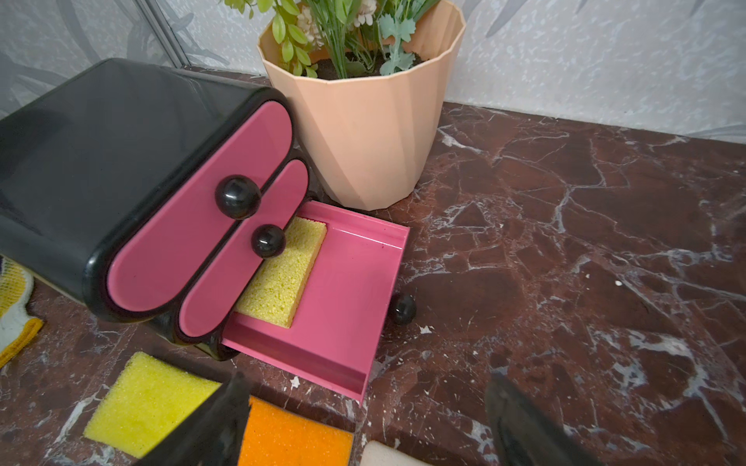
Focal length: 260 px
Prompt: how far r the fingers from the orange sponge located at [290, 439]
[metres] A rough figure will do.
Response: 0.18 metres

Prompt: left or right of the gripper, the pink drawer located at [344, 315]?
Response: Left

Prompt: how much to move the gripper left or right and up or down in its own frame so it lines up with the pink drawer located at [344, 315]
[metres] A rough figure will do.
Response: Left by 0.02 metres, down by 0.11 metres

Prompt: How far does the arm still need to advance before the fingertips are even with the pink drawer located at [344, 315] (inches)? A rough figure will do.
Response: 6 inches

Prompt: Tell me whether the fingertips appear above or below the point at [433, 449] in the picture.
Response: Above

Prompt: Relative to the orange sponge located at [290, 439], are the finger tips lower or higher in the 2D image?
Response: Higher

